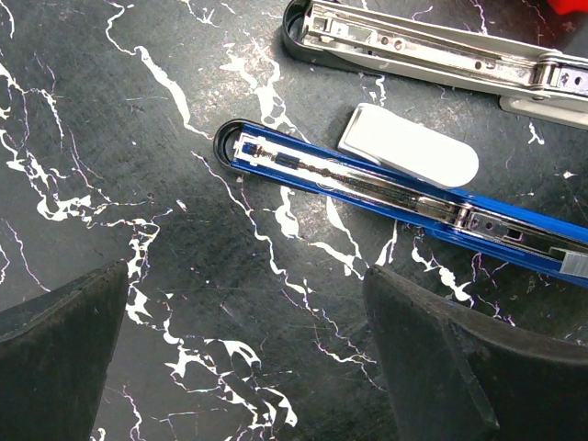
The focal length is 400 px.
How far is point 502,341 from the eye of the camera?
0.08m

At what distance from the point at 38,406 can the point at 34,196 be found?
6.70 inches

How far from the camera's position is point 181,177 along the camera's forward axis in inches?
8.91

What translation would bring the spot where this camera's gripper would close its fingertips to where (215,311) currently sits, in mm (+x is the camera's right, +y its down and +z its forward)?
(-30, 38, 96)

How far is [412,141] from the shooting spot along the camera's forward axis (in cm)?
20.7

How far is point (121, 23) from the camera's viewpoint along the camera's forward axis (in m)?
0.21

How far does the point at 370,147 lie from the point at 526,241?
0.11 metres

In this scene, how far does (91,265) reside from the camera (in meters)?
0.23

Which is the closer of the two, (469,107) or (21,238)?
(21,238)

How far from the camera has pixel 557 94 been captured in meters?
0.23

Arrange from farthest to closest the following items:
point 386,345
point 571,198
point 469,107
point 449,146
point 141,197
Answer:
1. point 571,198
2. point 469,107
3. point 141,197
4. point 449,146
5. point 386,345

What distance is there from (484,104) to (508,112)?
16 millimetres

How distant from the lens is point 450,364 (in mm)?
90

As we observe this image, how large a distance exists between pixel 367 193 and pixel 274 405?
0.15m

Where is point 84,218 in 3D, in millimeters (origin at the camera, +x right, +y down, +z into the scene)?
(-123, -1, 220)

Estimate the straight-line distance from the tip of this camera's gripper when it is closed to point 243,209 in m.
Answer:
0.09

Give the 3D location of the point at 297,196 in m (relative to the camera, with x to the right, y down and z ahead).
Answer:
(0.001, -0.015, 0.240)

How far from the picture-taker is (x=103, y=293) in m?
0.12

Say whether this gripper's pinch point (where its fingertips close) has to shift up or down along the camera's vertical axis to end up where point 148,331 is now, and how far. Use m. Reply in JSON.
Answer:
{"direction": "down", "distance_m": 0.050}

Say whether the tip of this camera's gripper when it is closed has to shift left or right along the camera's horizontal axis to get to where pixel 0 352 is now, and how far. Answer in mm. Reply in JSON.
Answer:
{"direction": "left", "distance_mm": 37}

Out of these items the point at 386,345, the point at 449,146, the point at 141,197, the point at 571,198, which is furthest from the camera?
the point at 571,198

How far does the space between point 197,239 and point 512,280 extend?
20.6 cm

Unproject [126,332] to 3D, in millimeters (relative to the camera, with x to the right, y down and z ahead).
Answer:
(-105, 70, 237)

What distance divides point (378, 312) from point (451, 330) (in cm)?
4.7

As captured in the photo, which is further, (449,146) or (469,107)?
(469,107)

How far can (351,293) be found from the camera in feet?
0.84
